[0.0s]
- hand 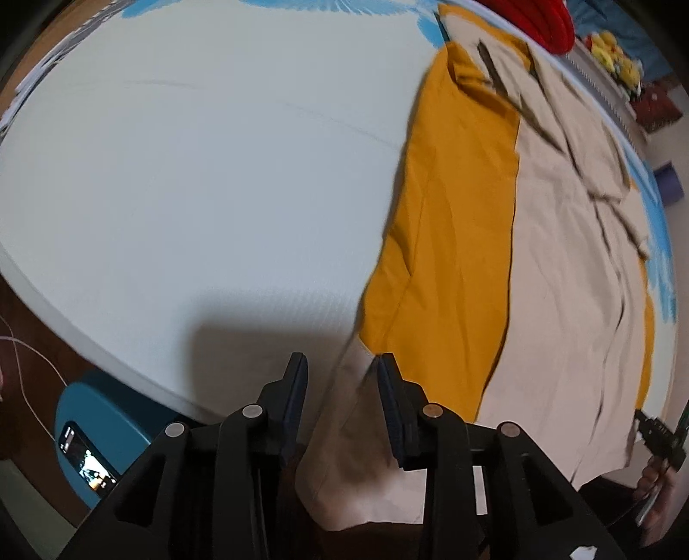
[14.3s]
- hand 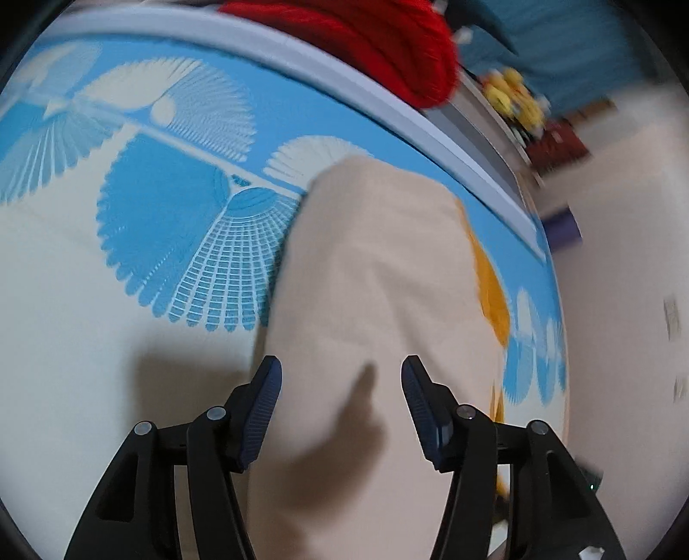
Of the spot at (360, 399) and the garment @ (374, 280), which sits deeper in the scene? the garment @ (374, 280)
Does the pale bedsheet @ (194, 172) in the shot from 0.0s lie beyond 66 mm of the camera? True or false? true
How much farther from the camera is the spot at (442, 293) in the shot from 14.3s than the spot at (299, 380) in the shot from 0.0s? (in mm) 101 mm
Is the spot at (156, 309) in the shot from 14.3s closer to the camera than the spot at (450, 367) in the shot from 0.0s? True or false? false
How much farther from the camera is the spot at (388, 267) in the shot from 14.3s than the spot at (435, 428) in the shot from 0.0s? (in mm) 110 mm
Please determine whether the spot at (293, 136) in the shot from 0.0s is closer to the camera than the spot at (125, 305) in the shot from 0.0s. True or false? false
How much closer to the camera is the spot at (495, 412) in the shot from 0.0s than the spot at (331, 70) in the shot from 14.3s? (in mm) 218 mm
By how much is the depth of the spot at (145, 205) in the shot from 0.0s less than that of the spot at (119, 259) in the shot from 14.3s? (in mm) 22 mm
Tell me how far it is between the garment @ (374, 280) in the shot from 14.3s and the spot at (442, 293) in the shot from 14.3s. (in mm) 62 mm
